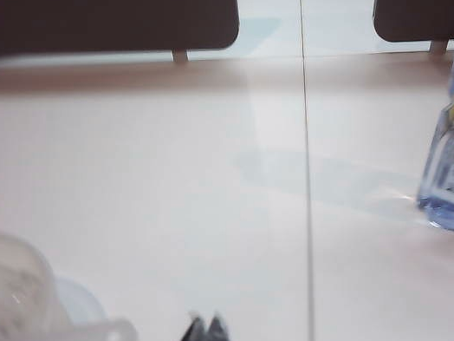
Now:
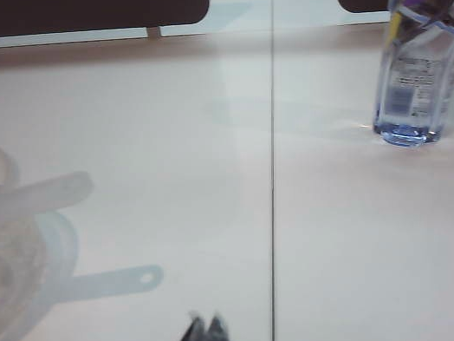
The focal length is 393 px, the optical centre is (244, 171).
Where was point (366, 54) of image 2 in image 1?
[406, 95]
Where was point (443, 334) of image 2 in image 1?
out of view
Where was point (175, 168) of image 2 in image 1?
[207, 242]
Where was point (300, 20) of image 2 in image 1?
[332, 45]
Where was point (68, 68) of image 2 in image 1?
[93, 97]
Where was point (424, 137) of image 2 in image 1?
out of view
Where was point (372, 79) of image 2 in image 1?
[414, 131]
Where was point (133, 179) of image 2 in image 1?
[164, 254]
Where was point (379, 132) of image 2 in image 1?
[424, 208]
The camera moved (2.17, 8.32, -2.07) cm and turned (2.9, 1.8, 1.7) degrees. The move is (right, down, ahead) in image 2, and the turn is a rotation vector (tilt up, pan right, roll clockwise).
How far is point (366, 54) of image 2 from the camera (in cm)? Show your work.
Match in image 1: (406, 95)
Lens distortion: small
Corrected for the turn = (406, 95) rotated by (-2.9, -1.8, -1.7) degrees = (388, 112)
Disparity in y = 112 - 54 = 58 px
Pixels from centre = 112 - 171 = -59 px
Depth = (focal length * move down - pixels from centre * move ahead) / disparity = (393 * 8.32 - (-59) * (-2.07)) / 58 = (3269.76 - 122.13) / 58 = 3147.63 / 58 = 54.3 cm
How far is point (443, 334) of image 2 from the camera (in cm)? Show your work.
Match in image 1: out of view, so can't triangulate
Depth by eye ~ 21.3 cm
